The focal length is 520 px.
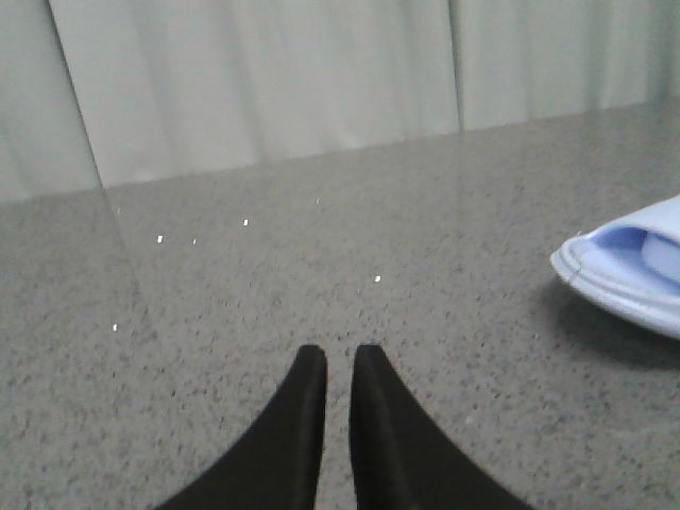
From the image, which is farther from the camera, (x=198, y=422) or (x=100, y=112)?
(x=100, y=112)

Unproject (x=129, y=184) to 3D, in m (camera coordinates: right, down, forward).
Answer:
(-0.249, -0.058, 0.619)

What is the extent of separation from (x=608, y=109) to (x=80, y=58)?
632 mm

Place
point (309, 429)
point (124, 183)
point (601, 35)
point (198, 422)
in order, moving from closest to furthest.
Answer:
point (309, 429) → point (198, 422) → point (124, 183) → point (601, 35)

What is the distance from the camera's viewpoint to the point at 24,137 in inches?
23.27

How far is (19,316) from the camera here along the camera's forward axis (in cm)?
35.8

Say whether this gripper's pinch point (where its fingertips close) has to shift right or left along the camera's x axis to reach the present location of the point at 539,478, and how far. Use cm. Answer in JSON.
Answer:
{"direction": "right", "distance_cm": 7.4}

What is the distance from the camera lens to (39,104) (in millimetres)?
581

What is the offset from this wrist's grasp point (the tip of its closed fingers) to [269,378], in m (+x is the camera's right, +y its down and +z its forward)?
(-0.036, 0.040, 0.148)

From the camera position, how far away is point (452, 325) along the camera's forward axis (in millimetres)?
287

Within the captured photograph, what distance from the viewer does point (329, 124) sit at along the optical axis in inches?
25.71

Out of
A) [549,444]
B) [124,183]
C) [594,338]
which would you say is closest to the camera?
[549,444]

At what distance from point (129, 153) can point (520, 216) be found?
0.445 meters

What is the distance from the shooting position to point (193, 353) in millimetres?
294

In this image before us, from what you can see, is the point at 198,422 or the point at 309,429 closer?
the point at 309,429

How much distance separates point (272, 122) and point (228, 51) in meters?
0.097

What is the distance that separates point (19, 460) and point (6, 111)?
1.551 ft

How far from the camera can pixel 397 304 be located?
31.4 cm

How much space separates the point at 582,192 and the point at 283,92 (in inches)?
14.40

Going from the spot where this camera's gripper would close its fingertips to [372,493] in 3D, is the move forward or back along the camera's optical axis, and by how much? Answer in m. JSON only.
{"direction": "back", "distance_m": 0.036}

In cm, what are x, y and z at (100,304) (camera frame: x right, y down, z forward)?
(-16.3, 4.8, 35.9)

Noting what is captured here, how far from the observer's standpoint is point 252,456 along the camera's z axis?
0.071m

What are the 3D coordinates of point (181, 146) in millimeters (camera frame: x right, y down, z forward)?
(-189, -104, 621)

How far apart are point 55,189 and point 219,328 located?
417 millimetres

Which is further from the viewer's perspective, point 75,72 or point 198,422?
point 75,72

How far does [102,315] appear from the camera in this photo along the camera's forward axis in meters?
0.346

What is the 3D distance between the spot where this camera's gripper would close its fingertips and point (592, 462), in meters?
0.136
